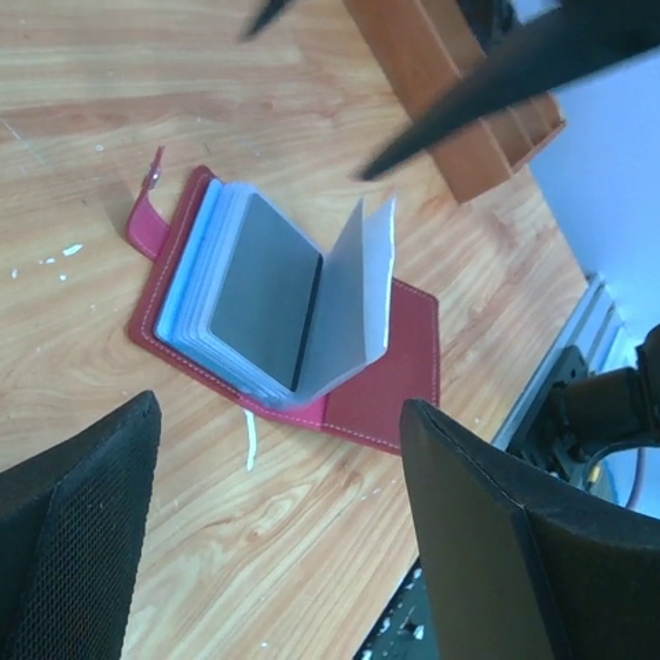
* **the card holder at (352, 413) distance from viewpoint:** 28.0 cm.
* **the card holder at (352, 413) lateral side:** Right.
